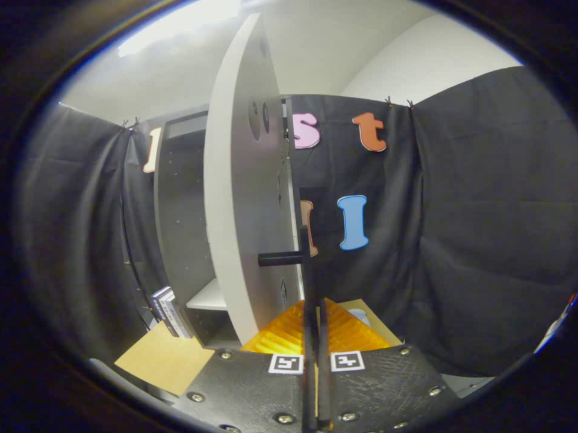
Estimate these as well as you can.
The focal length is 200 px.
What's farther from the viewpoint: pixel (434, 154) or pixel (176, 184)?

Pixel (434, 154).

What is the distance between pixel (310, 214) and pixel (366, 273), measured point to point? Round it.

17 in.

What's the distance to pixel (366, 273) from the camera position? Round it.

35 in.

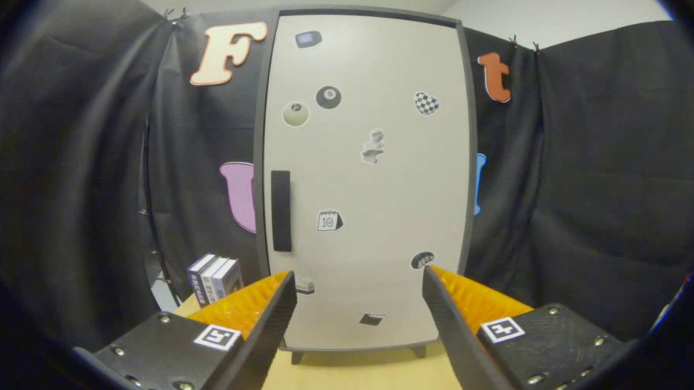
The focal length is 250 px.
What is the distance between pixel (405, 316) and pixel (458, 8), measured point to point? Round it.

96 in.

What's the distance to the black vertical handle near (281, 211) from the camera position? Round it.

14 in.

